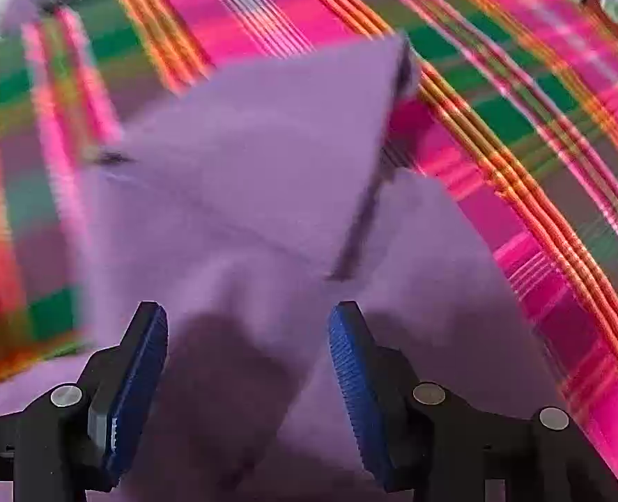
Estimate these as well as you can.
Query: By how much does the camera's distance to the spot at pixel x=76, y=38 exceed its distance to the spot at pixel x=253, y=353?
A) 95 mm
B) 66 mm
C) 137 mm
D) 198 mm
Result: A)
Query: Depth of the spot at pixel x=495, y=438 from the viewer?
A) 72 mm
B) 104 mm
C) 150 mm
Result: A)
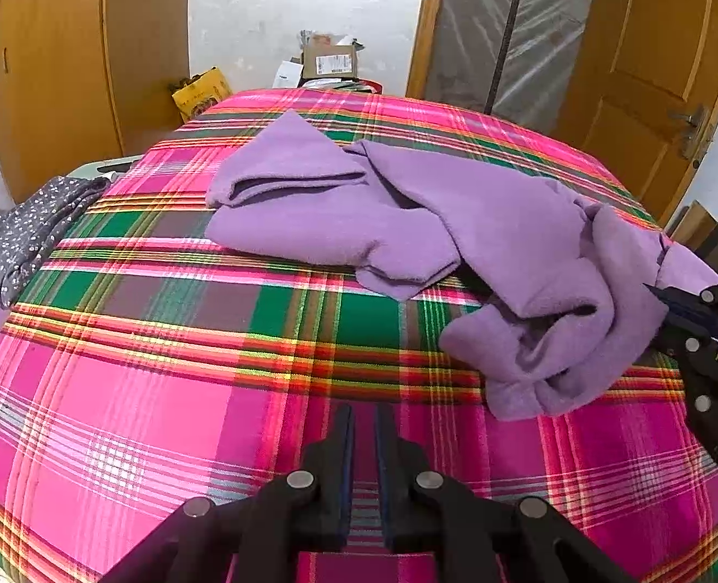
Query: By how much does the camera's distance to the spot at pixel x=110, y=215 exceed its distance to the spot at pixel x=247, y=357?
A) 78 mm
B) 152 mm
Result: A)
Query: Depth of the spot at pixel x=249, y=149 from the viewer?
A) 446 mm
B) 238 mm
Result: B)
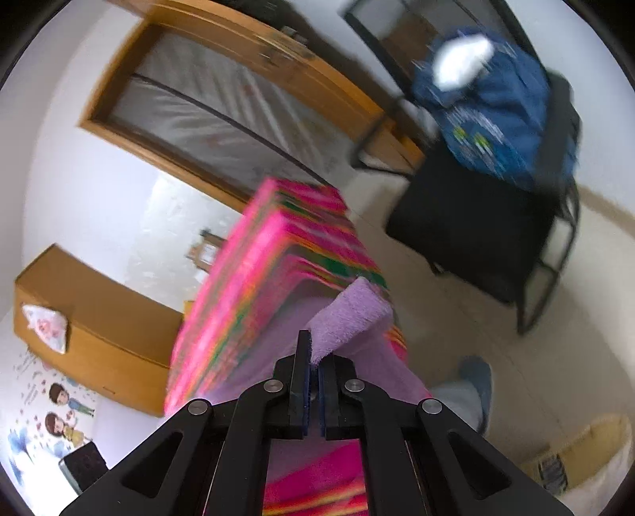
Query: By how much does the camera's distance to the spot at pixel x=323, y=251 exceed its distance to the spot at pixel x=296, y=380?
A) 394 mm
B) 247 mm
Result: B)
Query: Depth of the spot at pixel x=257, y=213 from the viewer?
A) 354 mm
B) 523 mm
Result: B)
